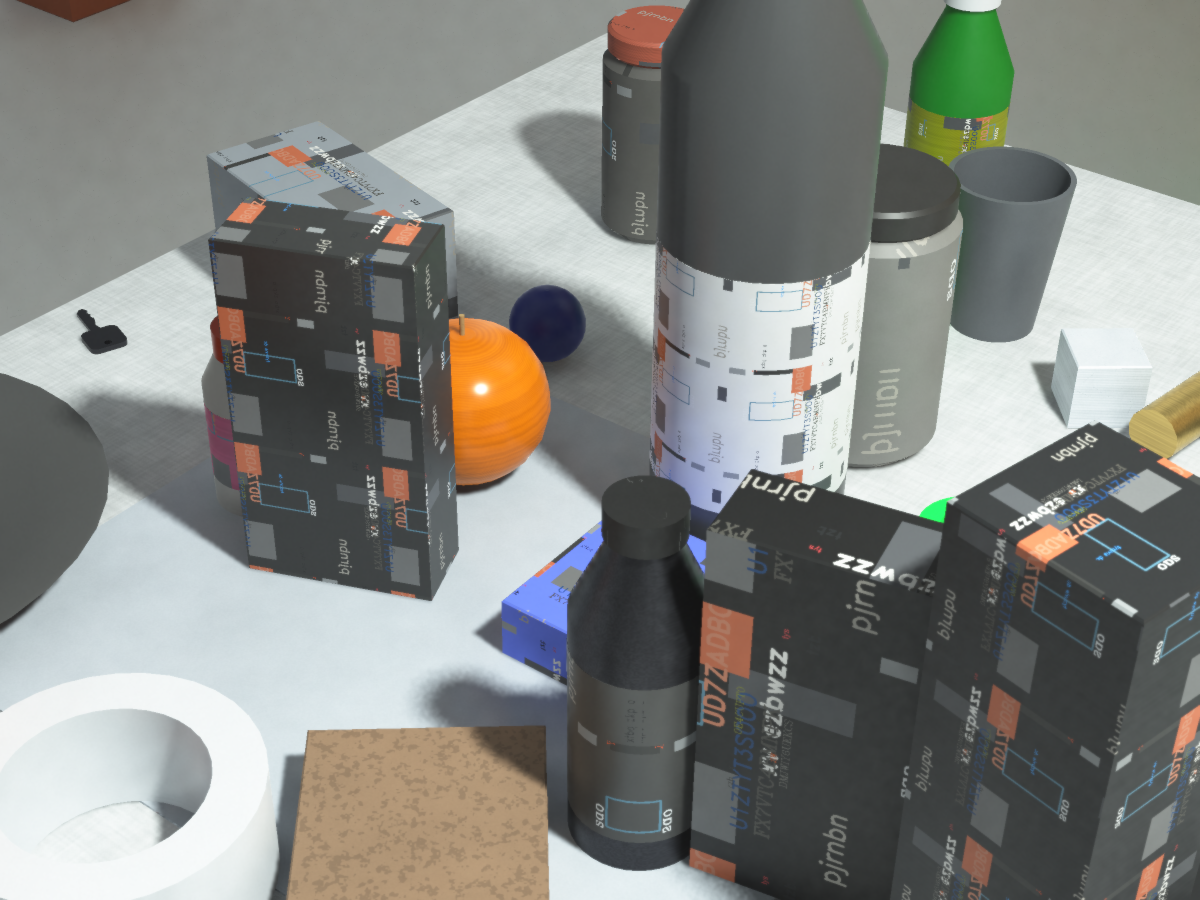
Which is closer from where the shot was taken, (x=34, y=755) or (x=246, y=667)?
(x=34, y=755)

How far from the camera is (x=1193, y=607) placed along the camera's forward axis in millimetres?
511

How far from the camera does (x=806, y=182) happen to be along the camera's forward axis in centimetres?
72.2

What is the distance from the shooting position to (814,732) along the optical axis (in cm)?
63.8

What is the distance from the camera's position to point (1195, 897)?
2.245 feet

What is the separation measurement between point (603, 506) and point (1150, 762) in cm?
19.4

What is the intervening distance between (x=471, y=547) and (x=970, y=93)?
36.7 cm

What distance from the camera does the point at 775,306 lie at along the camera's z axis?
2.467 ft

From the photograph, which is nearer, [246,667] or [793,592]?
[793,592]

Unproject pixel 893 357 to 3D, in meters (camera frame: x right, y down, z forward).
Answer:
(0.135, -0.042, 0.872)

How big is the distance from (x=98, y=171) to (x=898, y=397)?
195.6 cm

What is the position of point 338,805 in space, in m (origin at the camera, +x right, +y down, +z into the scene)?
(-0.096, 0.131, 0.697)

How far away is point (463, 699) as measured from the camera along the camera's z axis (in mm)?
776

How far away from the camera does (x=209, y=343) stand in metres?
1.00

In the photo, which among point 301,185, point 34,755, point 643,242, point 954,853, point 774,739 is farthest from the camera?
point 643,242

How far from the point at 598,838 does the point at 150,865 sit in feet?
0.53

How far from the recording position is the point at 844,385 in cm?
79.6

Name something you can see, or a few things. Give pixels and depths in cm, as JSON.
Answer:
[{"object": "cube", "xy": [1100, 376], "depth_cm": 92.4}, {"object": "key", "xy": [100, 335], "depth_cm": 100.0}]
